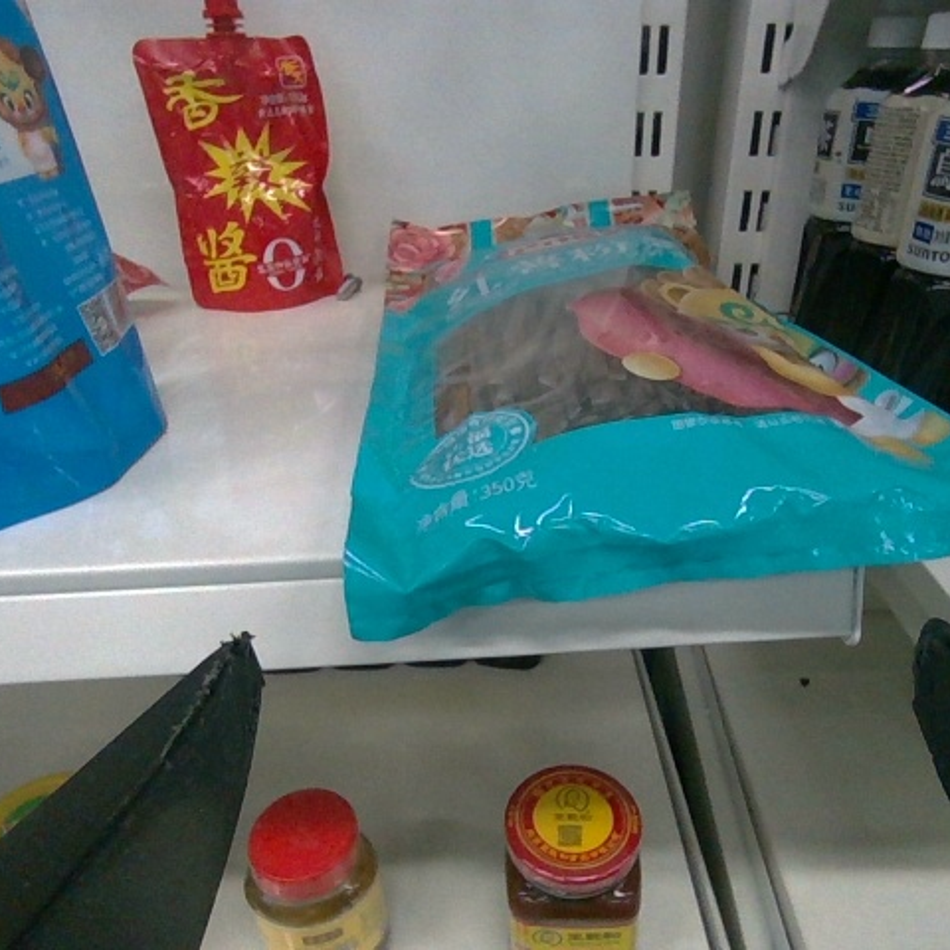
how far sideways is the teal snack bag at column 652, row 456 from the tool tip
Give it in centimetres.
3.4cm to the right
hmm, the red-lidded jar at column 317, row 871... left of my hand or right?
Left
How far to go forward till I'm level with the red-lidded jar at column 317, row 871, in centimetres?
15.9cm
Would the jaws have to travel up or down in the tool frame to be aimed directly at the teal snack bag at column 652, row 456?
Down
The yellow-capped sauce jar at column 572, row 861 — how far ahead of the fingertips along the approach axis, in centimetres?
16.5cm
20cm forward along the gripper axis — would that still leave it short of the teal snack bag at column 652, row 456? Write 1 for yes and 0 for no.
0
